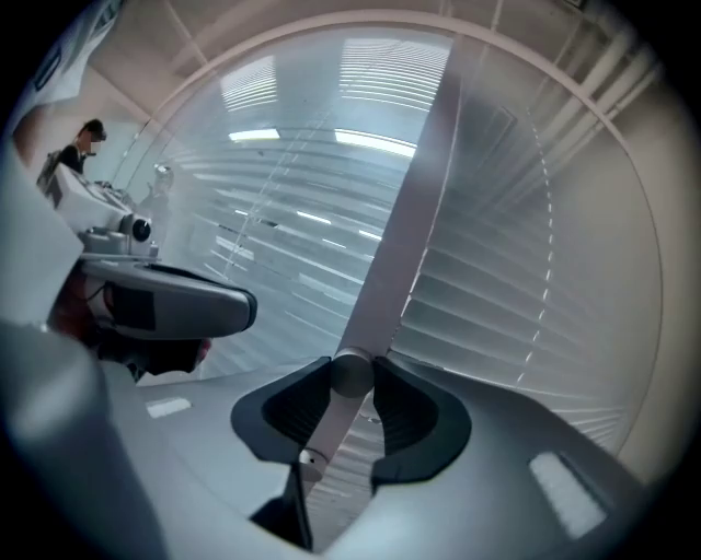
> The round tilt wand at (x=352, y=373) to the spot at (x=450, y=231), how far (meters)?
approx. 0.160 m
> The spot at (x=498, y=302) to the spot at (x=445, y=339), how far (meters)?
approx. 0.074 m
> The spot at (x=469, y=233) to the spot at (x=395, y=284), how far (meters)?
approx. 0.114 m
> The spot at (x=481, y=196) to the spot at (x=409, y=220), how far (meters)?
approx. 0.124 m
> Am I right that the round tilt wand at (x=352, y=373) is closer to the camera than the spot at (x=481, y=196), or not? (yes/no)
yes
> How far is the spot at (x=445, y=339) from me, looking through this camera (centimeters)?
approx. 14.3 cm
